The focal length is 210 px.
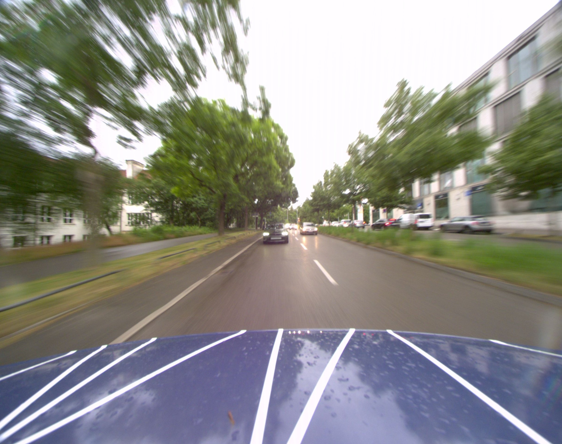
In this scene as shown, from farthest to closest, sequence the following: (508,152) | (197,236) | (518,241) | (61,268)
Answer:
1. (197,236)
2. (508,152)
3. (518,241)
4. (61,268)

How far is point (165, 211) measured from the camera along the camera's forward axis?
3070cm

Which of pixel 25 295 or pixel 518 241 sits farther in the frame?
pixel 518 241

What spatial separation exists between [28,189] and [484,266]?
50.0ft

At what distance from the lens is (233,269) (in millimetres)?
7520

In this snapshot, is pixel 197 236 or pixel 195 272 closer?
pixel 195 272

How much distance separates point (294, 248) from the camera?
12618 millimetres

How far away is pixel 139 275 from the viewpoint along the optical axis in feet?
19.1

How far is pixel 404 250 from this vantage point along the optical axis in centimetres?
850

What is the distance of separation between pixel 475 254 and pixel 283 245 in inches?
377

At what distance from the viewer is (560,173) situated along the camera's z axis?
39.3ft

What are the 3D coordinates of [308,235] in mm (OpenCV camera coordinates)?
(2976, 1405, 22999)

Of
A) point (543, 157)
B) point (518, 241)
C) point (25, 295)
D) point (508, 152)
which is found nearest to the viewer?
point (25, 295)

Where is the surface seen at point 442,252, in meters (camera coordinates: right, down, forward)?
(5.16, 0.98, 6.73)

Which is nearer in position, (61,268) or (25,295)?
(25,295)

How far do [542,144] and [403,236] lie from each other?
8430 mm

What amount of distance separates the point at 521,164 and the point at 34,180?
917 inches

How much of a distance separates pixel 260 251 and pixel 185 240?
26.8 feet

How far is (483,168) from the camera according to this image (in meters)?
13.1

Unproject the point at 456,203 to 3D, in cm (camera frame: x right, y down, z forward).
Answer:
(2177, -228, 2624)

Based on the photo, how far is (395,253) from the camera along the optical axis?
872 centimetres

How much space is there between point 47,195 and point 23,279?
5.52 metres

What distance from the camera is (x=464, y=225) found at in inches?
648
